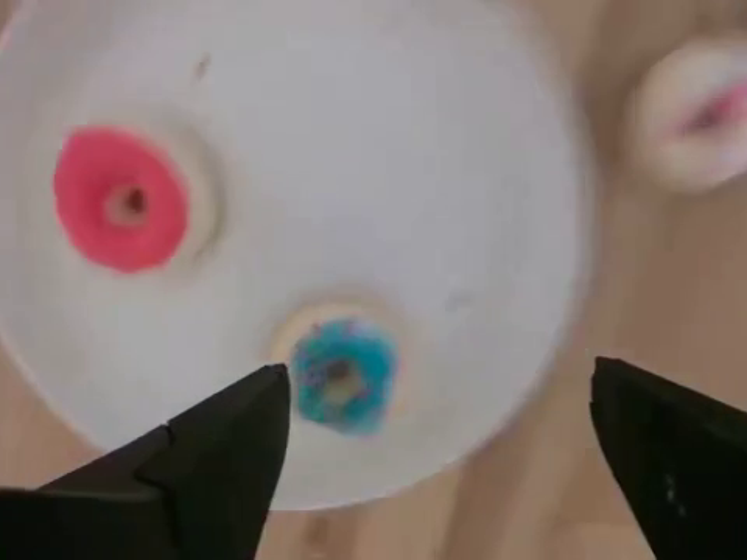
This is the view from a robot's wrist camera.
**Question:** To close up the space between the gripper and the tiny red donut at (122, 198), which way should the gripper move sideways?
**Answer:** left

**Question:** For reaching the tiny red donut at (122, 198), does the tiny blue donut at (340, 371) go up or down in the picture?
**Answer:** up

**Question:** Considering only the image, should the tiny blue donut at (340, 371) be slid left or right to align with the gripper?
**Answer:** right

